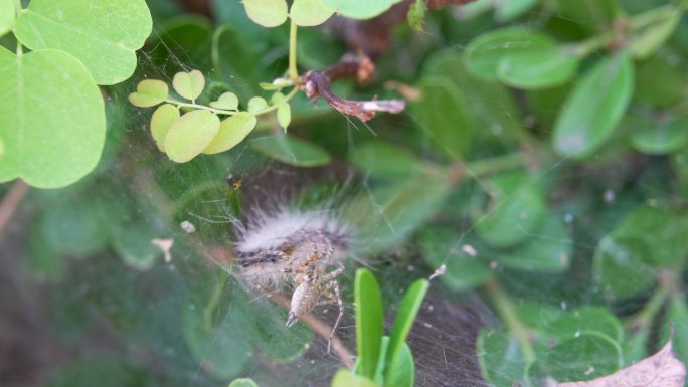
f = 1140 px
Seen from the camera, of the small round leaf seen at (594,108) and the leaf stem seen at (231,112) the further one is the small round leaf.
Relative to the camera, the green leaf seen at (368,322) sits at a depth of 5 in.
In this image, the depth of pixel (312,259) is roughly 6 in.
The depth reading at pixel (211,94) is 6 in.
